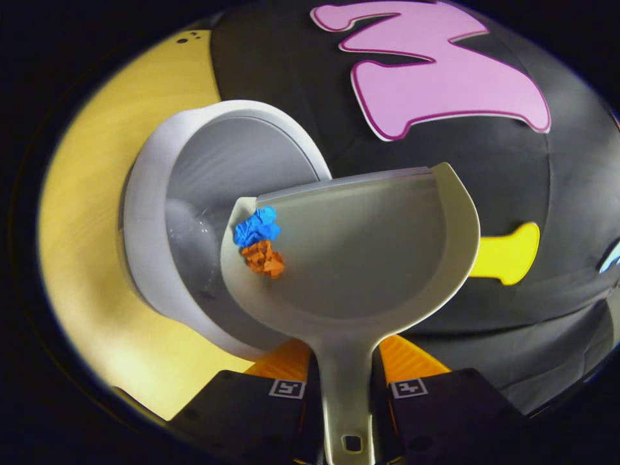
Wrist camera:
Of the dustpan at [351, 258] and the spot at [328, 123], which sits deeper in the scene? the spot at [328, 123]
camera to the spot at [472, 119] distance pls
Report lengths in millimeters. approx. 174 mm
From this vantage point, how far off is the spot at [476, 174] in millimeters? approx. 216 mm
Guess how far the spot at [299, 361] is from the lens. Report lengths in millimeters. approx. 97 mm
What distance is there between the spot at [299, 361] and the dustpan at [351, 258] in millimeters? approx. 101 mm
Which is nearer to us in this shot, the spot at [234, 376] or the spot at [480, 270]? the spot at [234, 376]
